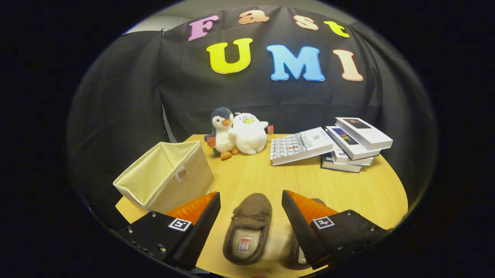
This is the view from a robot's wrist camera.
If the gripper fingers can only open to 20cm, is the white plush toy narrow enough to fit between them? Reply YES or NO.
YES.
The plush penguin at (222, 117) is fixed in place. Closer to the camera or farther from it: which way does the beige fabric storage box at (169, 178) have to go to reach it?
Farther.
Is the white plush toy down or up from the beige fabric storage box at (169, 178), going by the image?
Up.
